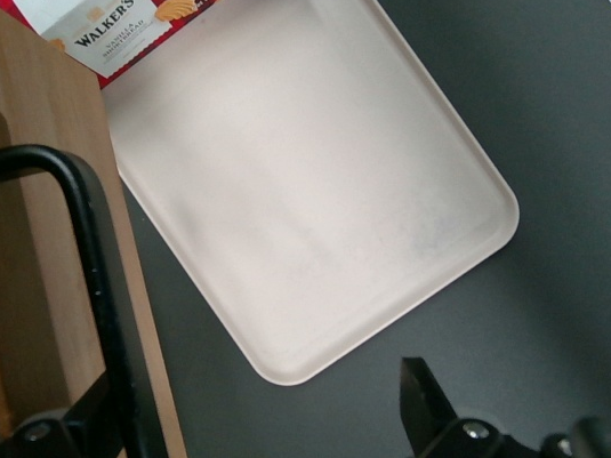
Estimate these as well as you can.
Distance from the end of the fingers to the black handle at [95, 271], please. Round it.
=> 7 cm.
